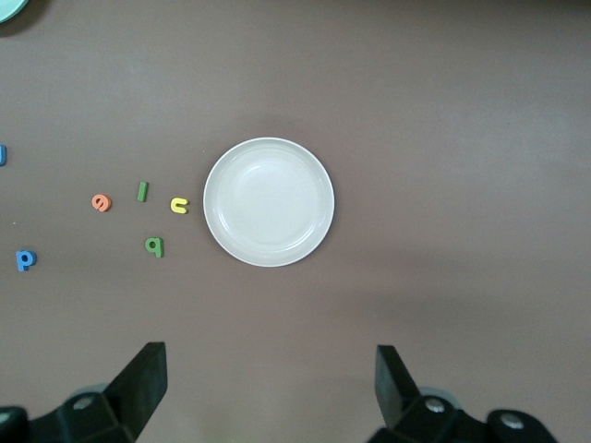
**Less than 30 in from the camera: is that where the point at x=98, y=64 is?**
yes

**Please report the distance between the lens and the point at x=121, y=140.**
About 21.5 in from the camera.

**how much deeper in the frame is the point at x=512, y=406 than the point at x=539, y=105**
About 3.3 in.

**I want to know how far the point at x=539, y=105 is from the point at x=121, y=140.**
approx 25.5 in

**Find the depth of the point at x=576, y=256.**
About 23.2 in from the camera.

